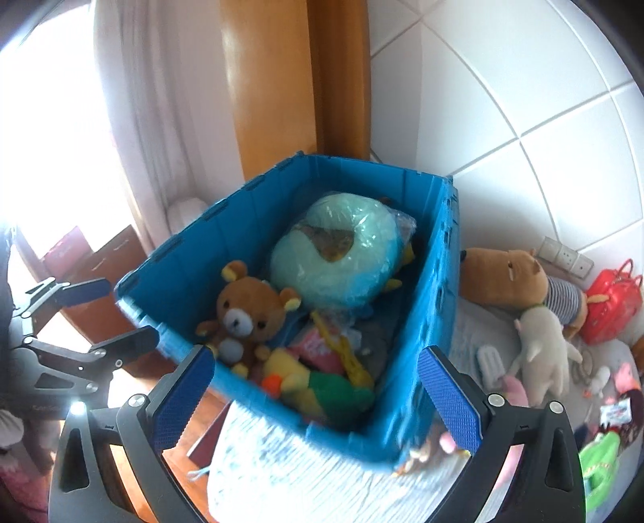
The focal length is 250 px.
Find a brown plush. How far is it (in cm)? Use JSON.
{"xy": [251, 311], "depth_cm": 38.0}
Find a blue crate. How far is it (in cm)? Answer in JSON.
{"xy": [171, 293], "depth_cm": 35.5}
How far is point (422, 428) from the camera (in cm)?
15.6
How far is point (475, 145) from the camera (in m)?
0.512
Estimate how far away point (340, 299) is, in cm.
42.7
